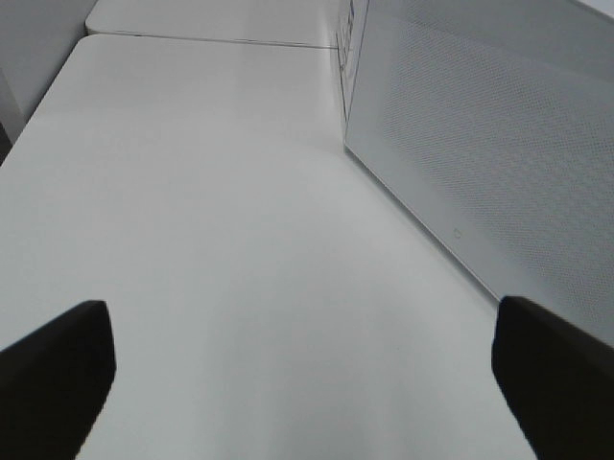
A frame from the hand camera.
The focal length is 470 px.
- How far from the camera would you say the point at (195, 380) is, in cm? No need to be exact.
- roughly 32 cm
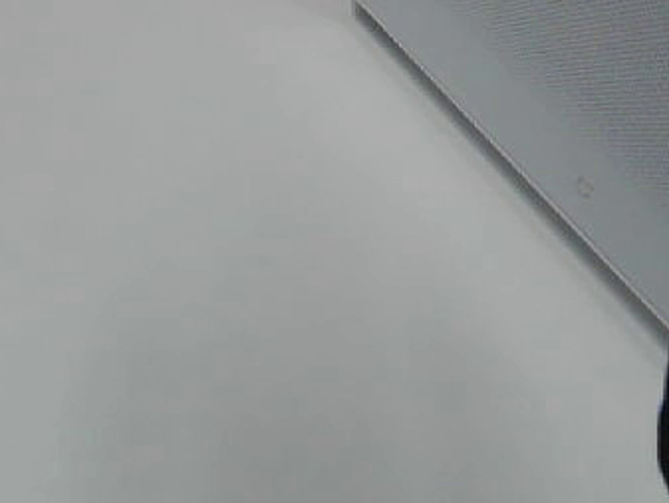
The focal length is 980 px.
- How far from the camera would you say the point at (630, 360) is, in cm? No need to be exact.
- roughly 38 cm
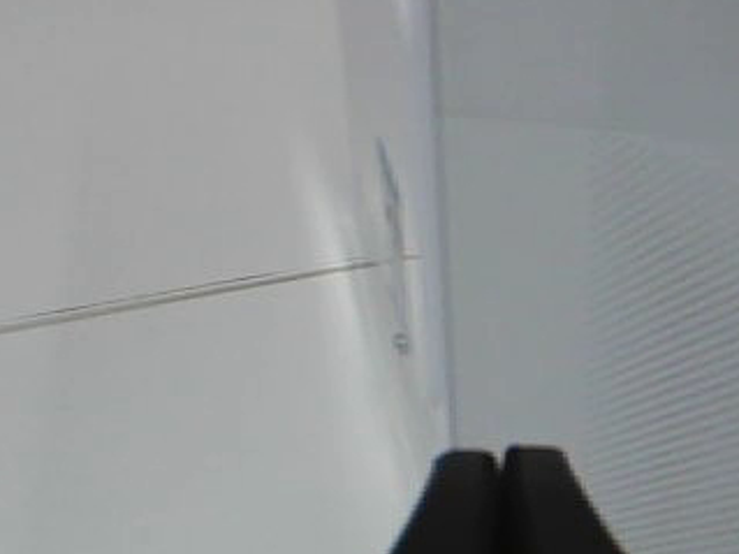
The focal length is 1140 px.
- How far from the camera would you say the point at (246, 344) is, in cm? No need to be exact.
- roughly 48 cm
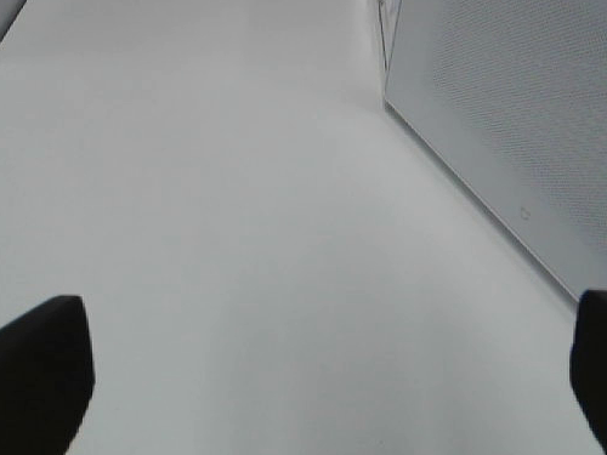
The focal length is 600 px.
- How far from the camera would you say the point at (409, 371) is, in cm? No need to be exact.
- roughly 34 cm
